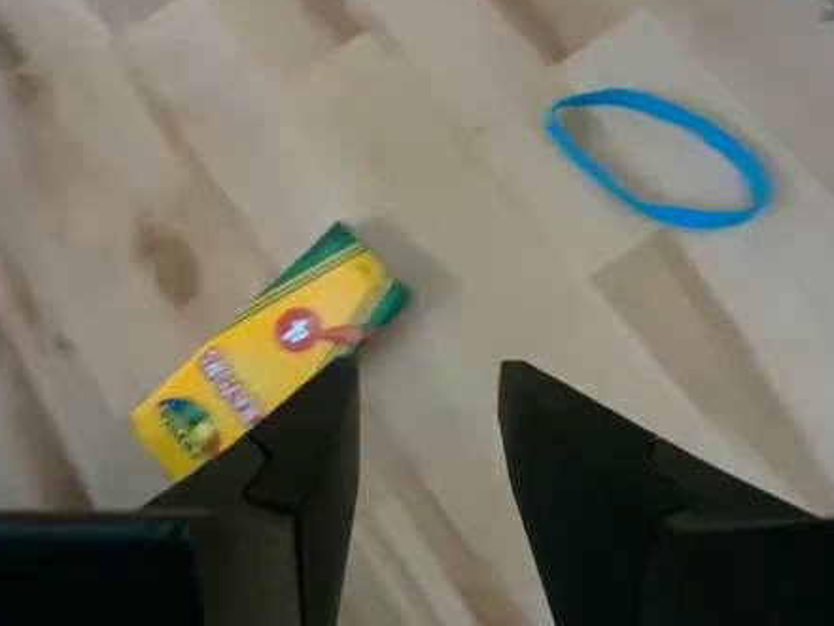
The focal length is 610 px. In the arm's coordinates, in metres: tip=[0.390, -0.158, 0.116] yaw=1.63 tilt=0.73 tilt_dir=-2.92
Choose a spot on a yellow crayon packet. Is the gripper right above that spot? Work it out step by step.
Yellow crayon packet: pixel (273, 350)
Spot straight below the gripper: (450, 455)
Gap right in the picture: about -0.055 m
Gap up in the picture: about 0.032 m
Picture right, in the arm's axes = (cos(yaw), sin(yaw)) = (cos(1.63), sin(1.63)) = (-0.059, 0.998)
Picture up, in the arm's axes = (-sin(yaw), cos(yaw)) = (-0.998, -0.059)
Move = gap right * picture right + gap up * picture up = -0.055 * (-0.059, 0.998) + 0.032 * (-0.998, -0.059) = (-0.029, -0.057) m
Goal = tip + move = (0.390, -0.158) + (-0.029, -0.057) = (0.361, -0.215) m
Length of the move = sqrt((-0.029)^2 + (-0.057)^2) = 0.064 m
Lined up (within 0.02 m)? 0.064 >= 0.02, so no
